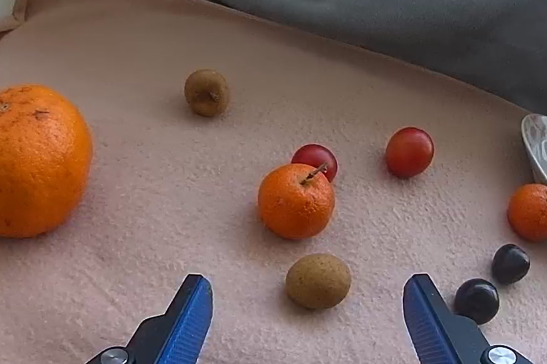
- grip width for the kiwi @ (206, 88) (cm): 2.7
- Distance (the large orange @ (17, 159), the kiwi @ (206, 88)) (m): 0.122
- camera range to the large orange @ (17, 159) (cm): 11.1
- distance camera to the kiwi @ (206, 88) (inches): 8.4
